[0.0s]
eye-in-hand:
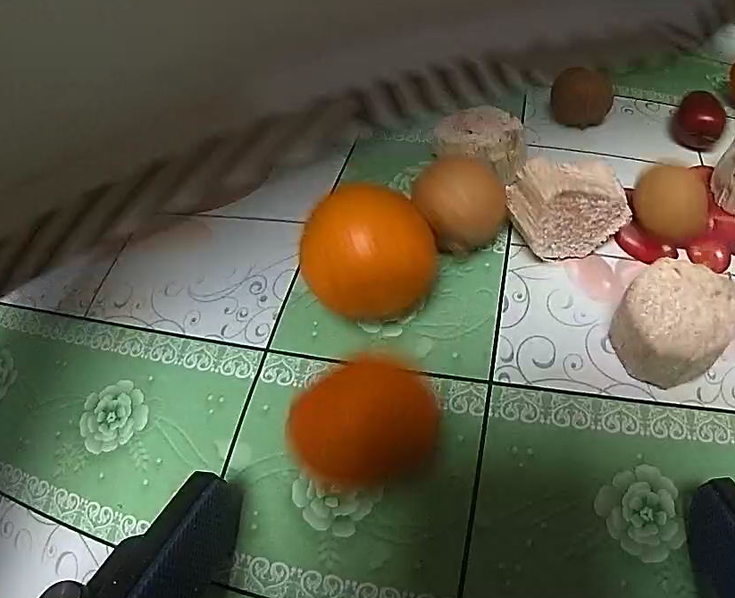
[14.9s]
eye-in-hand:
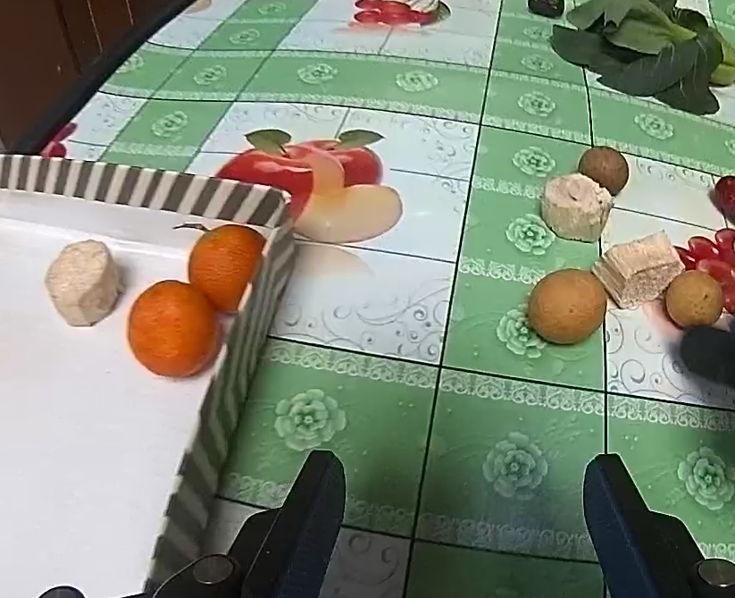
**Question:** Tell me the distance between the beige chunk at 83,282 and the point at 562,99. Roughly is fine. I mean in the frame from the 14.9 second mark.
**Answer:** Roughly 26 cm.

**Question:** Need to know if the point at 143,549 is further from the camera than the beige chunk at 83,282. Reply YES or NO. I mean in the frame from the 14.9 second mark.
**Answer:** NO.

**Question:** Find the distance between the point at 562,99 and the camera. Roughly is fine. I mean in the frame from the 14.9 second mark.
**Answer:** Depth: 29 cm.

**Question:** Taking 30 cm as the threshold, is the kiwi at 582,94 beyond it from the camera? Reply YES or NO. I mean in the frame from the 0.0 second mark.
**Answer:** NO.

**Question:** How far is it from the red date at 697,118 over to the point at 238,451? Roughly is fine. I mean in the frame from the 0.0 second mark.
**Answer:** It's about 19 cm.

